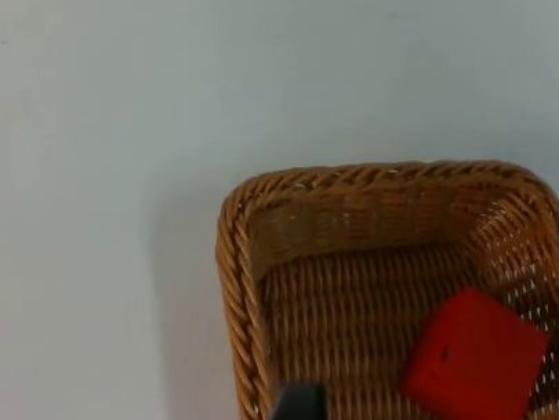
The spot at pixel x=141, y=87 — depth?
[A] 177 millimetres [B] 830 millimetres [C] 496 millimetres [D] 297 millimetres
[C]
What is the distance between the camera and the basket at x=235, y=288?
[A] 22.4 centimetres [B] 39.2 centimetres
[B]
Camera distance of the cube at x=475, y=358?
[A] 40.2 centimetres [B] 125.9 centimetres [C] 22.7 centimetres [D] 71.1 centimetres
[A]
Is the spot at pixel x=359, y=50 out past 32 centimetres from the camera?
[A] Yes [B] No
[A]
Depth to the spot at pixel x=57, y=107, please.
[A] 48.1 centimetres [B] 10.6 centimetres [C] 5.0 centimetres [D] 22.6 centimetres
[A]
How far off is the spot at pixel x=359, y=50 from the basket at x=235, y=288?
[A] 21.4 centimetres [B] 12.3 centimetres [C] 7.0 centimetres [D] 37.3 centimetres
[A]
